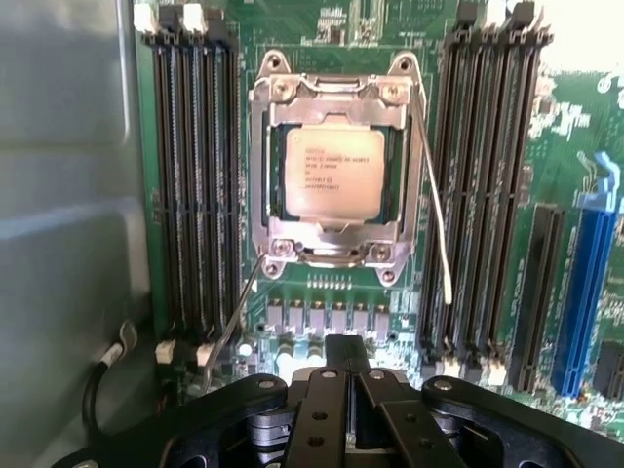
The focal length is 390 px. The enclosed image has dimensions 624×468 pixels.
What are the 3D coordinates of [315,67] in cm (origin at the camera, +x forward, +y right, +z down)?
(16.5, 0.2, -7.3)

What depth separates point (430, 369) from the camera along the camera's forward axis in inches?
6.86

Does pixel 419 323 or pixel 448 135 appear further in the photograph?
pixel 419 323

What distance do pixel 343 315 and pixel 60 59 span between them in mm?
151

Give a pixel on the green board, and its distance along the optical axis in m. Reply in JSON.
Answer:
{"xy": [576, 146], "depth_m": 0.163}

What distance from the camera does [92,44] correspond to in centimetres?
14.5

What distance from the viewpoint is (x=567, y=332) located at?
0.582 ft

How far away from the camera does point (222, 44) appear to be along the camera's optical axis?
0.153 m

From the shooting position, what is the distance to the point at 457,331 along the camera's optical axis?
182 mm

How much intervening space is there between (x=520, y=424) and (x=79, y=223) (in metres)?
0.155

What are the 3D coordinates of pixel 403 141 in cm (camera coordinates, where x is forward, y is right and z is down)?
(16.4, 3.9, -4.1)

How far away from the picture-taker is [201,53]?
161 millimetres

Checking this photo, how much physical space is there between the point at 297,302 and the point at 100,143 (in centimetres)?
11.0

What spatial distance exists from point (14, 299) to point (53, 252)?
0.067 ft

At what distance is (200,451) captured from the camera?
83 millimetres

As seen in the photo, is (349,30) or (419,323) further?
(419,323)

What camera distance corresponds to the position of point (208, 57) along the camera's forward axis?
162 millimetres

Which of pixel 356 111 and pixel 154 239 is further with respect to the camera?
pixel 154 239
